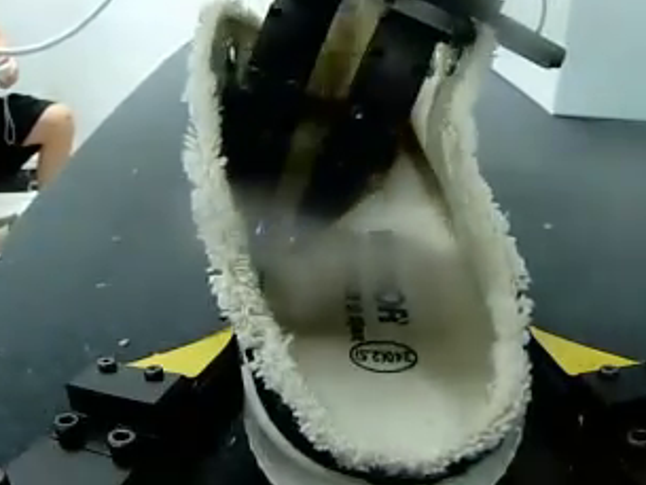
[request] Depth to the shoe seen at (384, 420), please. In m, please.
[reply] 0.094 meters
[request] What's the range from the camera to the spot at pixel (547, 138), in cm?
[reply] 29.5 centimeters
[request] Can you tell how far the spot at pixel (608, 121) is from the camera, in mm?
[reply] 332 millimeters
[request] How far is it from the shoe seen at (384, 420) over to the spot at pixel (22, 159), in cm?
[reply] 148.1 centimeters
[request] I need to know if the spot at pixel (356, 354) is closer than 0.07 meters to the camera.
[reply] no
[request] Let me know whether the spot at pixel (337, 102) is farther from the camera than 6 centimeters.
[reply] yes
